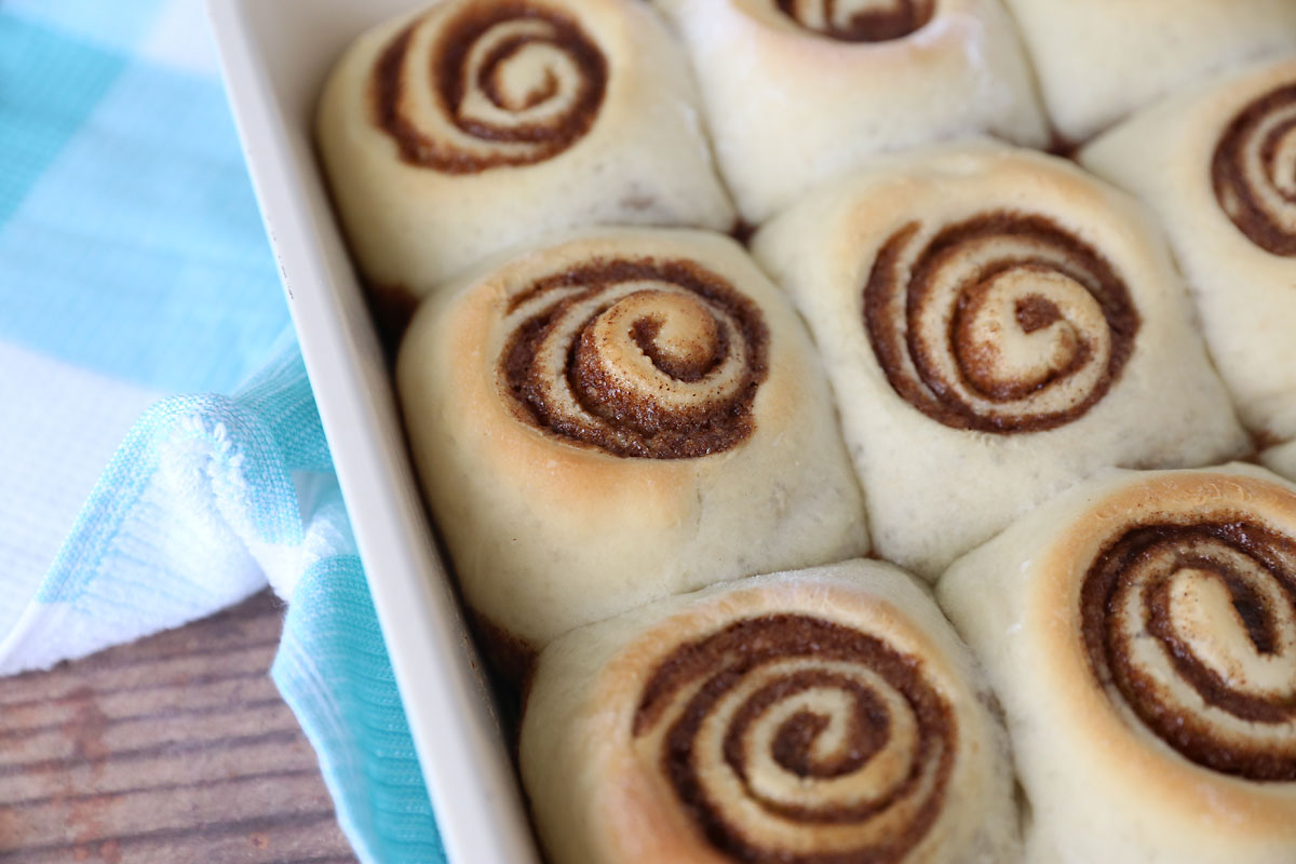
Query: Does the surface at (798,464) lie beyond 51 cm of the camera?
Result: No
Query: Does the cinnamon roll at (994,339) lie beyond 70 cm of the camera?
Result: No
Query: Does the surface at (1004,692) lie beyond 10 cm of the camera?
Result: Yes
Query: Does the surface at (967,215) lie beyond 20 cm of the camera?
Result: Yes
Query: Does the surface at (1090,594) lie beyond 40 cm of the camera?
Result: No
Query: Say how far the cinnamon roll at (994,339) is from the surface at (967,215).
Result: 2.7 cm
